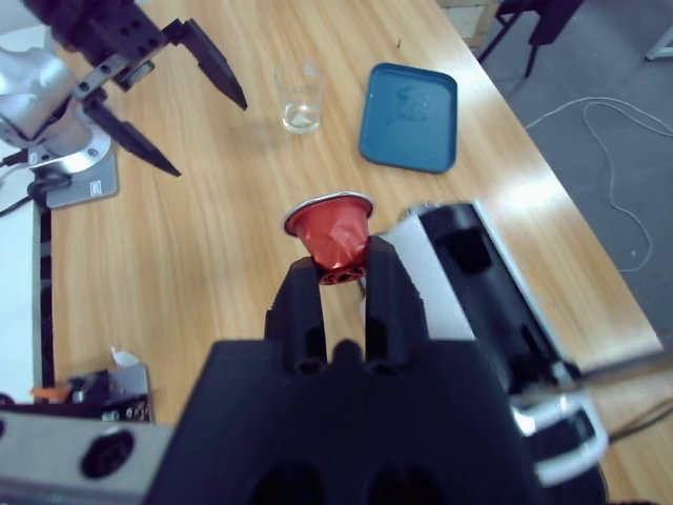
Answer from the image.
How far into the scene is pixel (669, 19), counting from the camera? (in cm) It's roughly 225.4 centimetres from the lens.
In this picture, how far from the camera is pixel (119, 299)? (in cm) The camera is 41.1 centimetres from pixel (119, 299).
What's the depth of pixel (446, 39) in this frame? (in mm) The depth is 664 millimetres.
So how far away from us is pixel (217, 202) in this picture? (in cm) It's about 47.7 centimetres away.
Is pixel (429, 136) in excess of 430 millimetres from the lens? yes
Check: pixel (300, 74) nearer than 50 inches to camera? yes
